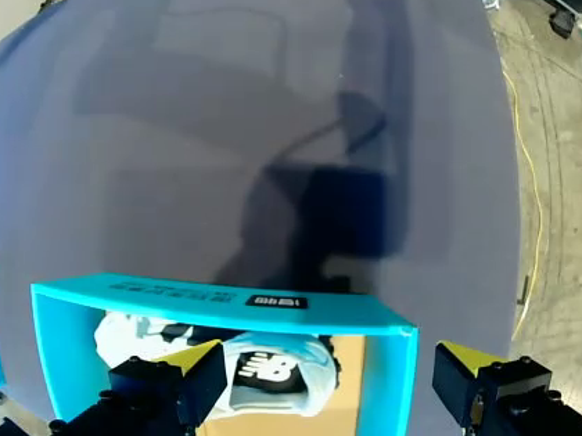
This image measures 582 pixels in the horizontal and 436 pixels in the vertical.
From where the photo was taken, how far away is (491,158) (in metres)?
0.35

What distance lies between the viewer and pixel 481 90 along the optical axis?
14.13 inches

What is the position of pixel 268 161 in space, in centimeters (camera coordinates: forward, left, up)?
(35.6, 2.9, 7.0)

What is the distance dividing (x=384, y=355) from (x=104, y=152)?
0.45m

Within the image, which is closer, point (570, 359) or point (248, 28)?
point (248, 28)

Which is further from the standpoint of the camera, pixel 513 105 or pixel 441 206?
pixel 513 105

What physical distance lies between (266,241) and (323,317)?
144mm

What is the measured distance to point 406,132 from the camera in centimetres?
35.4

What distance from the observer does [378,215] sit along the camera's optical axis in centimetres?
34.5

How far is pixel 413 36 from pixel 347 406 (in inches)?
21.73

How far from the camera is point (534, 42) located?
1.19 meters

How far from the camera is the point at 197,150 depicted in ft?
1.18

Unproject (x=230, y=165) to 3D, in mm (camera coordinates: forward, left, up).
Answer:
(356, 76, 65)

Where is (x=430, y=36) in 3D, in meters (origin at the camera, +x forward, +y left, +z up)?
(0.370, -0.212, 0.301)

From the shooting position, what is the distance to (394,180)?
349mm

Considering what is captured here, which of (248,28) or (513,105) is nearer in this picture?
(248,28)

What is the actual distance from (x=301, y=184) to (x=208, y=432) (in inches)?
14.30

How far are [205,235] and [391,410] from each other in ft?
0.92

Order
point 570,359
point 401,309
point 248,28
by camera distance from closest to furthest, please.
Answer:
point 401,309 < point 248,28 < point 570,359

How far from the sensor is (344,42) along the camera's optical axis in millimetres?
370

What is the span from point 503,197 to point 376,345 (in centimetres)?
28.2

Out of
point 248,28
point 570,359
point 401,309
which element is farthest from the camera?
point 570,359

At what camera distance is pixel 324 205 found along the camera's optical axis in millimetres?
348
